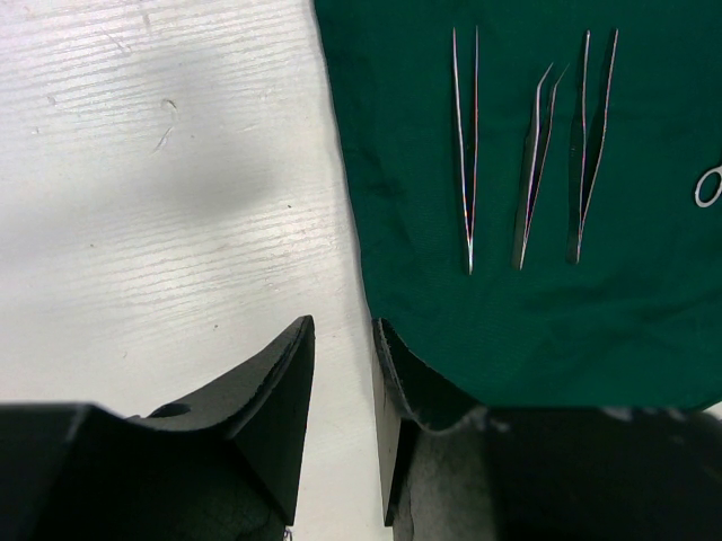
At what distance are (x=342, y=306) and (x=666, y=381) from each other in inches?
12.59

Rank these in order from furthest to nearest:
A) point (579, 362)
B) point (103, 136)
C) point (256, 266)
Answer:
point (579, 362) > point (256, 266) > point (103, 136)

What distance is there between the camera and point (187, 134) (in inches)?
7.65

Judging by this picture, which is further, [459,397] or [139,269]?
[139,269]

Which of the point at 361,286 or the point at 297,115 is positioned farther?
the point at 361,286

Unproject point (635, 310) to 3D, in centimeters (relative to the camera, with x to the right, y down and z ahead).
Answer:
(20.8, 2.6, 33.0)

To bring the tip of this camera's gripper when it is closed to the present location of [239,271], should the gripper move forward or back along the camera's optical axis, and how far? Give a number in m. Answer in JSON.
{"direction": "forward", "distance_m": 0.076}

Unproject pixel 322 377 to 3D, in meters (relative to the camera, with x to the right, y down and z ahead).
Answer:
(-0.022, 0.061, 0.269)

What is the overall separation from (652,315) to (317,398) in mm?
266

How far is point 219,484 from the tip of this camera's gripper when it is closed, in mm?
95

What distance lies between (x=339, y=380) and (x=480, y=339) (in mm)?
96

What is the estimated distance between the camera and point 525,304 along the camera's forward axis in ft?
0.963

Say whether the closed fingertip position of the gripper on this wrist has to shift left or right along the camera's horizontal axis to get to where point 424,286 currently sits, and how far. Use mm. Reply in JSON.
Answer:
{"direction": "right", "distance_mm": 44}

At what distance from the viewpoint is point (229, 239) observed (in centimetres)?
21.8

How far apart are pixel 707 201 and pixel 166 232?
14.25 inches

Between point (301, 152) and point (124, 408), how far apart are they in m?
0.163

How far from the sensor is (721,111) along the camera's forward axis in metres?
0.291

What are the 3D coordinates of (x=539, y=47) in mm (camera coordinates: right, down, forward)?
(95, -120, 231)

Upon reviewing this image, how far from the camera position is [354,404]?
285mm

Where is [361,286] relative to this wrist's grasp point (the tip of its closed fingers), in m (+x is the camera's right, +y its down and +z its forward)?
(0.007, -0.011, 0.104)

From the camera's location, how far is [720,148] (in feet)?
0.996

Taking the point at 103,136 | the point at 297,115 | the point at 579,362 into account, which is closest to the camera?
the point at 103,136

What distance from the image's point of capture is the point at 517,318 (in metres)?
0.295

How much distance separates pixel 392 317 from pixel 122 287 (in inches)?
5.65

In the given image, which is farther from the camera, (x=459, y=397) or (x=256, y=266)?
(x=256, y=266)

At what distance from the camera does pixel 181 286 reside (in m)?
0.219

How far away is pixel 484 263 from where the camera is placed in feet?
0.887
